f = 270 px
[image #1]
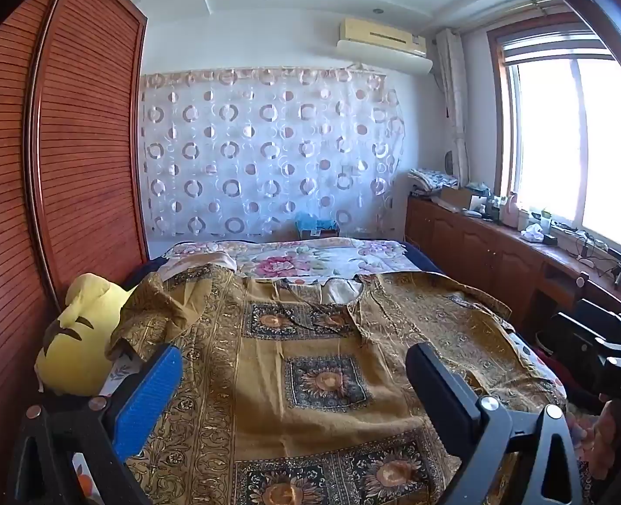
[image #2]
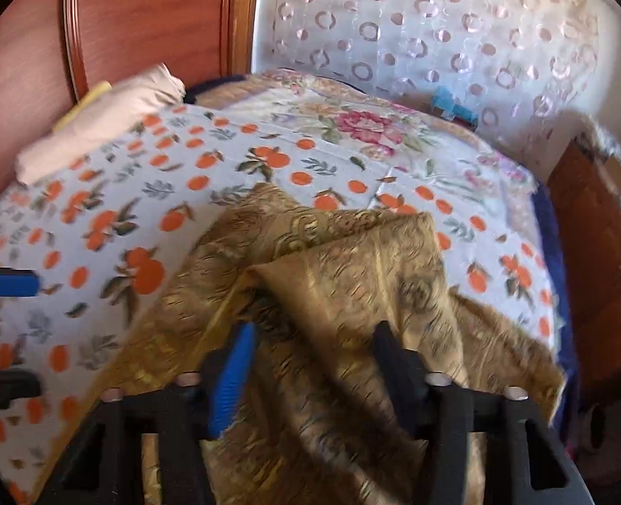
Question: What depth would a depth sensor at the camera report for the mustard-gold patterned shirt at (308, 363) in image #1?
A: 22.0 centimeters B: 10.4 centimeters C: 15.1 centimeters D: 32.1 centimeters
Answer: D

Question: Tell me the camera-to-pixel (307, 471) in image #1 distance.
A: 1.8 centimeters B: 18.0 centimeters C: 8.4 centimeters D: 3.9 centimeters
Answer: B

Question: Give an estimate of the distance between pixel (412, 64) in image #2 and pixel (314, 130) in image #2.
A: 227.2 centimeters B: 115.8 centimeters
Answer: B

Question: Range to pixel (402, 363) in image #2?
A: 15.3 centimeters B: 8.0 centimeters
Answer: B

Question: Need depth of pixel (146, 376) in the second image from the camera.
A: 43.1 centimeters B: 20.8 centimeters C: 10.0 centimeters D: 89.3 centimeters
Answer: C

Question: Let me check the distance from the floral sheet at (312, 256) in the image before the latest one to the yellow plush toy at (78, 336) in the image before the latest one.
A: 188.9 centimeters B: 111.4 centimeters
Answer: B

